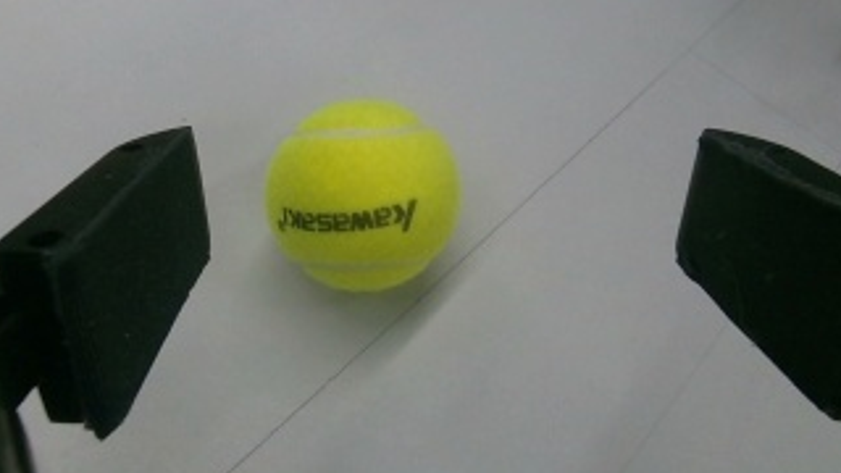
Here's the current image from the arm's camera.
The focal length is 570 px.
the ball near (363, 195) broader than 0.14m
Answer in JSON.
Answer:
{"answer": false}
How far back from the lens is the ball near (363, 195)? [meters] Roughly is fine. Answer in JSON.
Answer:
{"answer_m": 0.17}
